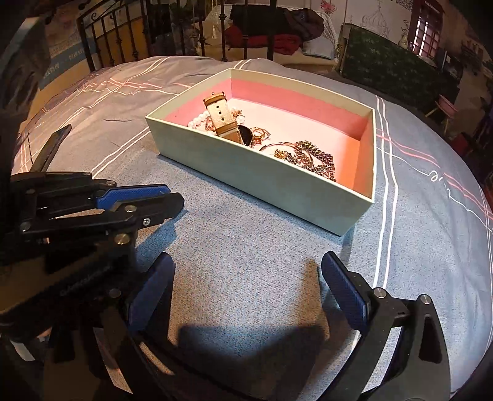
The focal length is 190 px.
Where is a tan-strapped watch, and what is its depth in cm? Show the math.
Location: (225, 123)
Edges: (213, 124), (233, 116)
Span in the image = √((233 − 213)² + (124 − 116)²) = 22 px
Real span ≈ 1.7 cm
Distance from the camera = focal length × real span ÷ span in the image = 190 × 1.7 ÷ 22 = 14.7 cm
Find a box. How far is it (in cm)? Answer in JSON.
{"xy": [295, 110], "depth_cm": 22.7}
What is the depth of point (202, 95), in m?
0.204
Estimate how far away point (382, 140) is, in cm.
21.0
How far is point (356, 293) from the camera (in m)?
0.066
